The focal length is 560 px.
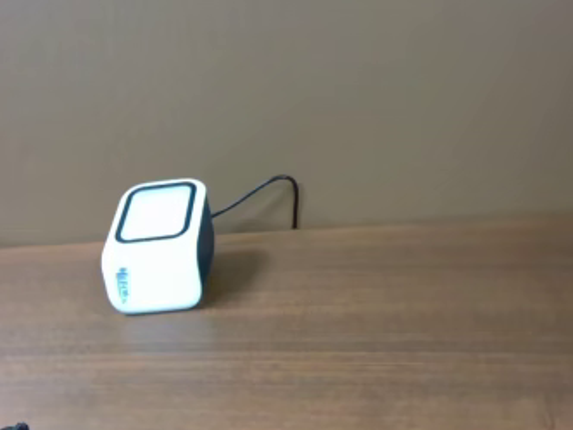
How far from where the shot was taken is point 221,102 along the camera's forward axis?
1.973ft

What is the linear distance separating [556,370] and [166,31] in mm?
470

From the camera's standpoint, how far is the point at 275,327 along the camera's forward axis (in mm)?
462

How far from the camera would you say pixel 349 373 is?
392mm

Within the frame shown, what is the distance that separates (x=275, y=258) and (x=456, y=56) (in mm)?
266

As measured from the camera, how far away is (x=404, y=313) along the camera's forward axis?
0.452 meters

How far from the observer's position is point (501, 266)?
497mm

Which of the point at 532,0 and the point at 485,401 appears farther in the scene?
the point at 532,0

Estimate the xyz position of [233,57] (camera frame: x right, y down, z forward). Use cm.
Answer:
(-5.2, -15.8, 57.8)

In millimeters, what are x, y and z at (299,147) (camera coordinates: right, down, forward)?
(15, -71, 606)

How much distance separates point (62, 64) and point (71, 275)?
0.227 m

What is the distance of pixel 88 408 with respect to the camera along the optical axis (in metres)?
0.401

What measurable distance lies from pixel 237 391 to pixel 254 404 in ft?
0.070

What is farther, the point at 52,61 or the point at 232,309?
the point at 52,61

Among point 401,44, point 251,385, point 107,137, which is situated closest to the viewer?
point 251,385

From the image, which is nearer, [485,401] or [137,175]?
[485,401]

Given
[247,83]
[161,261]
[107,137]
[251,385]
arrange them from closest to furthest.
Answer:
[251,385]
[161,261]
[247,83]
[107,137]

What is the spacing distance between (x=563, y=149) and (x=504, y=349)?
0.858 feet

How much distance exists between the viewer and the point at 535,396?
343 mm

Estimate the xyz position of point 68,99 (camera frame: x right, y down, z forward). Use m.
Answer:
(-0.239, -0.126, 0.632)

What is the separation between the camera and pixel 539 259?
49.9 cm

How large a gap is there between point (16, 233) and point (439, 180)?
527 millimetres

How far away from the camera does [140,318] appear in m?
0.508
